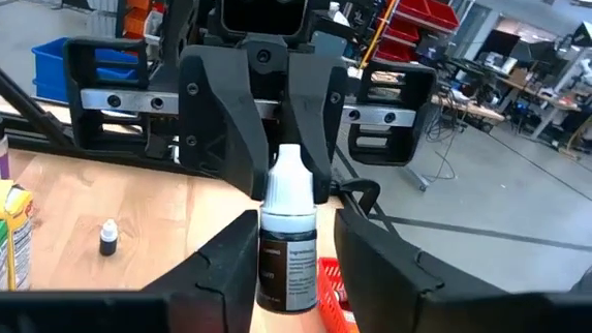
How far should the hand move laterally to line up with the small white-capped bottle near (287,235)? A rough figure will do.
Left by 3 millimeters
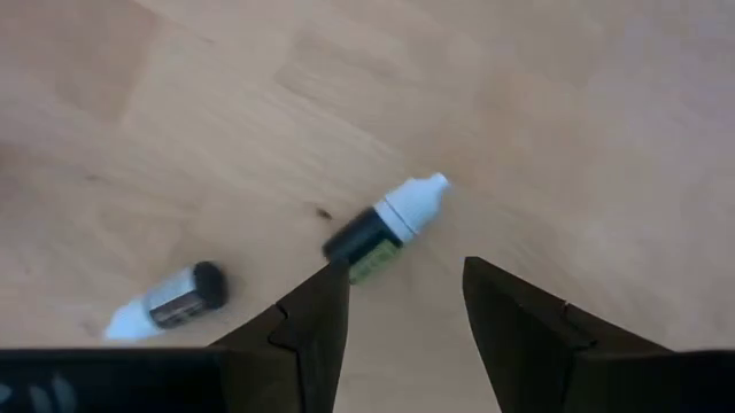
How far should the hand move laterally to line up with the white cap near (412,204)? A rough figure will do.
Right by 4 millimeters
